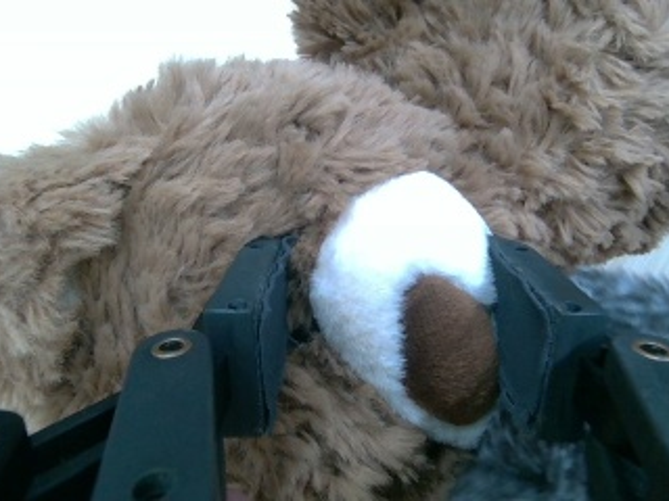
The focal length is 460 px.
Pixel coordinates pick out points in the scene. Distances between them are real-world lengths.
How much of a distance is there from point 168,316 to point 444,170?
0.063m

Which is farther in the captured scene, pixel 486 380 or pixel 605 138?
pixel 605 138

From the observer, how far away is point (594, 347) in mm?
66

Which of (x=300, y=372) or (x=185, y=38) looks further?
(x=185, y=38)

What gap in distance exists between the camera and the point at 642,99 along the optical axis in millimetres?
104

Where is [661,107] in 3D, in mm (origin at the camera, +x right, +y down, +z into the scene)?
(77, -34, 104)

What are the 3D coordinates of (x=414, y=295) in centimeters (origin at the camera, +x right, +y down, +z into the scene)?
(1.4, 0.8, 8.0)

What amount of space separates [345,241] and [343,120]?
0.027 metres

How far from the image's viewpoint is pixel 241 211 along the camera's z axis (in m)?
0.090

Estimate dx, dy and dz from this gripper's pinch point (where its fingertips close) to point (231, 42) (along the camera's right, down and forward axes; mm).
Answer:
(-74, -131, 156)

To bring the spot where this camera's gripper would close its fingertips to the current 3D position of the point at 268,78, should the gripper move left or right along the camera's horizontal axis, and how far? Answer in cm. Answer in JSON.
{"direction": "left", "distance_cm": 2.6}

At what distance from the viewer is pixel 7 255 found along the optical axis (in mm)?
85

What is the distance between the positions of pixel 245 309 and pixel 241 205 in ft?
0.098

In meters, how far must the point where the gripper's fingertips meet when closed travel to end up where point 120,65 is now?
0.226

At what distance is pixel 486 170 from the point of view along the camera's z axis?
0.336 ft

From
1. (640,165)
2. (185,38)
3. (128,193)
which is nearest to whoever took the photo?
(128,193)

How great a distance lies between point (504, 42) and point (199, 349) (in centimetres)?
9.5

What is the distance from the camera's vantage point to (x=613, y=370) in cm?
6.0

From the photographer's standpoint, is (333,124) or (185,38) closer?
(333,124)

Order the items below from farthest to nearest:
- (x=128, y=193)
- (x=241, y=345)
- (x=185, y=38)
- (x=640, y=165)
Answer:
(x=185, y=38), (x=640, y=165), (x=128, y=193), (x=241, y=345)

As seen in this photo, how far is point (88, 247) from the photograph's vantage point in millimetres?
85

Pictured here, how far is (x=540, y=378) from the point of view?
6.8cm

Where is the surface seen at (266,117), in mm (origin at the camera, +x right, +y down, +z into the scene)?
(-14, -26, 91)

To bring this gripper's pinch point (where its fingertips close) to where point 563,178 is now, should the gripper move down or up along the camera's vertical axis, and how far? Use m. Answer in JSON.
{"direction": "up", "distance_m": 0.024}

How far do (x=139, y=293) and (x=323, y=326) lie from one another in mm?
35

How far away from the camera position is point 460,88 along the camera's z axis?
0.104 m
